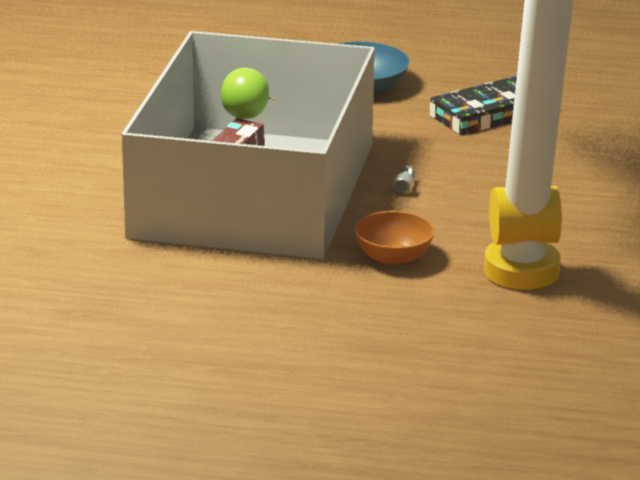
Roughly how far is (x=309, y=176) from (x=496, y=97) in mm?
597

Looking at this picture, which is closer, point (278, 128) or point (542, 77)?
point (542, 77)

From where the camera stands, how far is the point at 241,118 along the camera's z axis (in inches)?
134.58

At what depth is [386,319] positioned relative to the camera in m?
3.069

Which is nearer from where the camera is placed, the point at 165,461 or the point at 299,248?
the point at 165,461

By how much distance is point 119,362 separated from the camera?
9.705 feet

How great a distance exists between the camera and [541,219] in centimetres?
310.8

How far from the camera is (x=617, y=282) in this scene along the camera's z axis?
3171 millimetres

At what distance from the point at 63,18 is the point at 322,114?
2.299 feet

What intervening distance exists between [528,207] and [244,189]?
1.359 feet

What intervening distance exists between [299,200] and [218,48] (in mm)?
454

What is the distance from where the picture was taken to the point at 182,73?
350.2 cm

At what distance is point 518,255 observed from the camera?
314.2 centimetres

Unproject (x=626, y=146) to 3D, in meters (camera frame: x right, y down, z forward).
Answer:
(0.496, -0.151, 3.576)

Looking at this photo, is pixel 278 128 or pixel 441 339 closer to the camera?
pixel 441 339

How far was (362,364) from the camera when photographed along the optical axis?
2960mm

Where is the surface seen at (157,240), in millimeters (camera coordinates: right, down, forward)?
(-240, 1, 3265)

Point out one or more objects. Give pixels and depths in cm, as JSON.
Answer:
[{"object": "bowl", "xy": [394, 236], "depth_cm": 326.3}, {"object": "bolt", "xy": [404, 181], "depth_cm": 339.4}]
